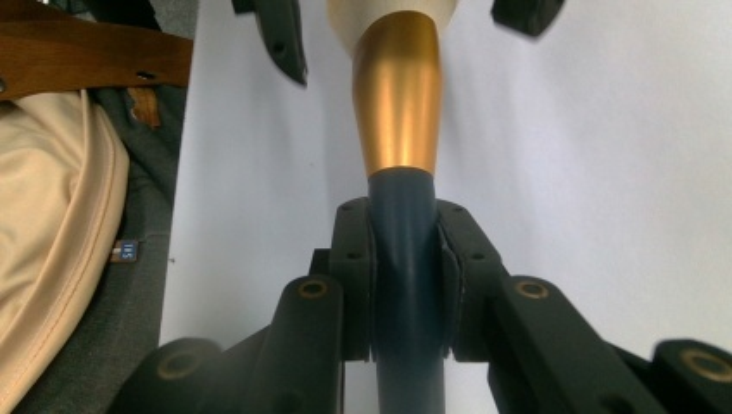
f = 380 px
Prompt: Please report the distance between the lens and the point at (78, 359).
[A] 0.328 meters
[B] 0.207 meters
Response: B

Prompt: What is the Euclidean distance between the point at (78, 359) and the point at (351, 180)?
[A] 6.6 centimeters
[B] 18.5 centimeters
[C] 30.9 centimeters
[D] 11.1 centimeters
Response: B

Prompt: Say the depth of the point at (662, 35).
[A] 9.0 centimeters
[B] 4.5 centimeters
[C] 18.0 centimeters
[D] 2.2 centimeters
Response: C

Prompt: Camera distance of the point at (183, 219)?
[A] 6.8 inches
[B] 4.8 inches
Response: A

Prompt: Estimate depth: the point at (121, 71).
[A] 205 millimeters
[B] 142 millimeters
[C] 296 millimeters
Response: C

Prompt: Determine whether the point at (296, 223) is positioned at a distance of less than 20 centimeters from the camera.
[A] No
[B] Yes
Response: B

